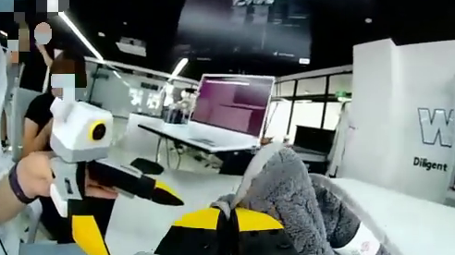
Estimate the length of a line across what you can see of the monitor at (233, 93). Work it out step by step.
True size ≈ 21.8 cm
Opposite edges: (225, 128), (239, 74)
Size in the image = √((239 − 225)² + (128 − 74)²) = 56 px
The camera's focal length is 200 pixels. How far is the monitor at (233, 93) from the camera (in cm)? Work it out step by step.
Depth = focal length × true size / size in the image = 200 × 21.8 / 56 = 77.9 cm
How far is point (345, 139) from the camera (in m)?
2.297
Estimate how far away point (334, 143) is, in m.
2.351
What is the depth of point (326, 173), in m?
2.377
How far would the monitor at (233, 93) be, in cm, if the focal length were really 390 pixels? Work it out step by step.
Depth = focal length × true size / size in the image = 390 × 21.8 / 56 = 151.8 cm
